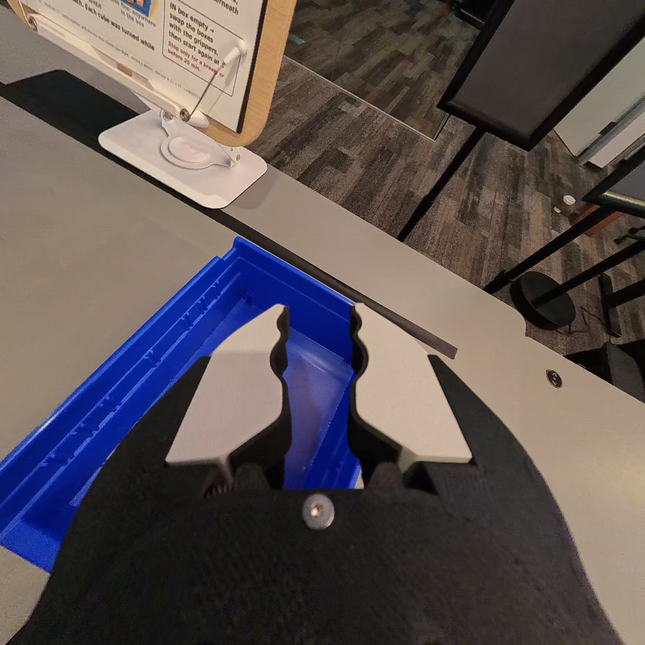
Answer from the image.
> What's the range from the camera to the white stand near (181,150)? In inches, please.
roughly 17.6 inches
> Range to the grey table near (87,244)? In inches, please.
roughly 13.7 inches
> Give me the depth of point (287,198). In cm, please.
roughly 48.1 centimetres
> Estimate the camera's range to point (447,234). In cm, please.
roughly 174.0 centimetres
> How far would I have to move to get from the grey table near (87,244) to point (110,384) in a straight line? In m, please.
roughly 0.240 metres
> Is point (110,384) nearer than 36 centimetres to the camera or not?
yes
